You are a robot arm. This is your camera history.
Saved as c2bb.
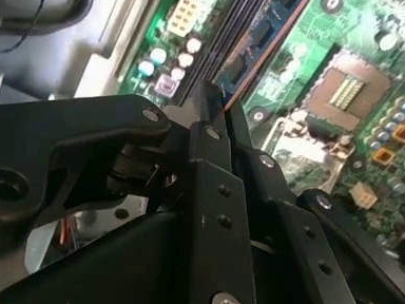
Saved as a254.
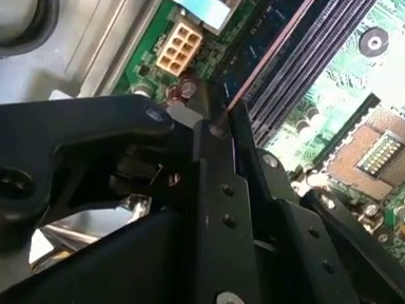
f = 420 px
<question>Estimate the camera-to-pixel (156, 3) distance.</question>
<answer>15.5 cm</answer>
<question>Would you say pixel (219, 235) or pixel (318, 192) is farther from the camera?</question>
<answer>pixel (318, 192)</answer>
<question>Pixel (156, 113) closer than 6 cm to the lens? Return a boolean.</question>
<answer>false</answer>
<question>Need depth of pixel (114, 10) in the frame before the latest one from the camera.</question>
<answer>22.6 cm</answer>
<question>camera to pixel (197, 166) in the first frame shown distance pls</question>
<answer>9.9 cm</answer>
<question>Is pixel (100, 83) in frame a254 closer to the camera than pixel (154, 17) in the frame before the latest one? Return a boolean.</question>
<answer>true</answer>
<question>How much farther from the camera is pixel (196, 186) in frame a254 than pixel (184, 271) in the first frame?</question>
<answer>2.4 cm</answer>
